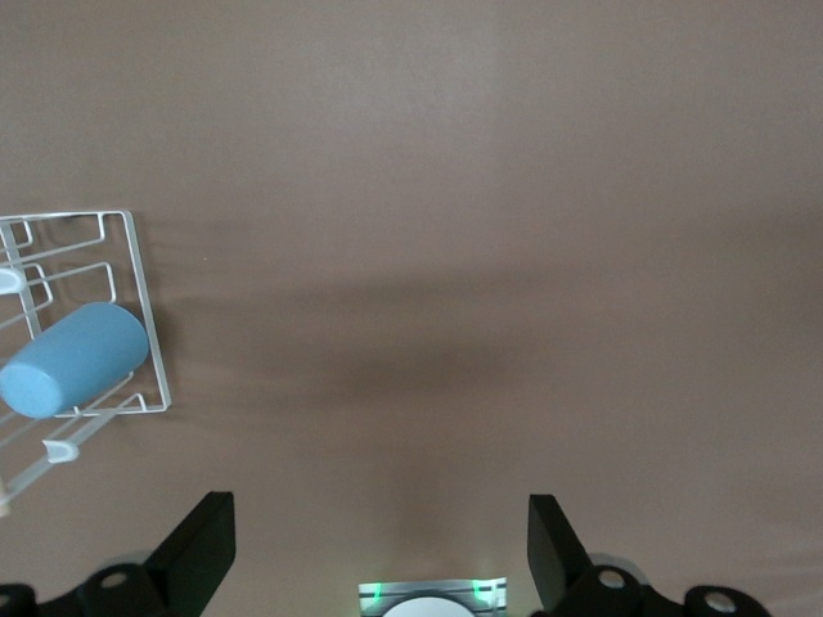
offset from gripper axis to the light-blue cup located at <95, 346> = Left 280 millimetres; up 8 millimetres
